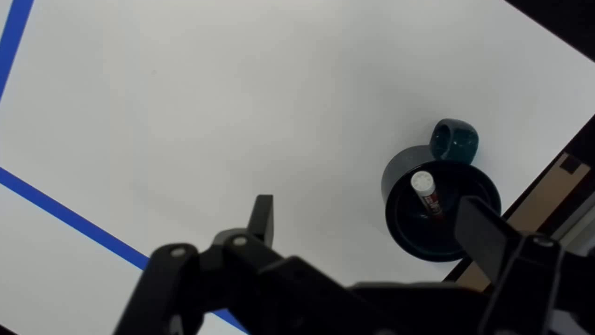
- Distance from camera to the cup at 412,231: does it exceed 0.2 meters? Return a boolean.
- true
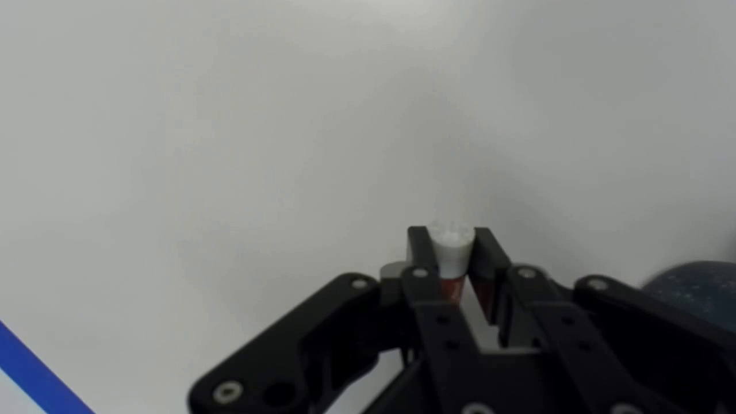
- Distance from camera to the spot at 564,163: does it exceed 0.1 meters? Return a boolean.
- true
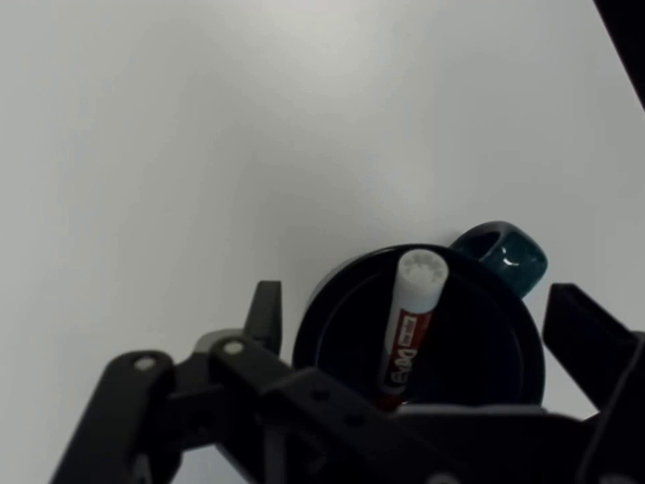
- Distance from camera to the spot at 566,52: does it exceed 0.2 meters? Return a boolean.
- true
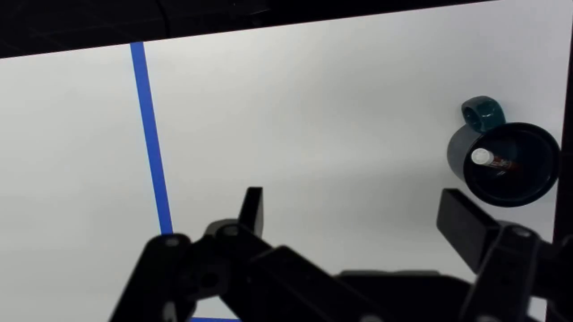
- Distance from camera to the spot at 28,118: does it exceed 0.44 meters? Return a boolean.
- true
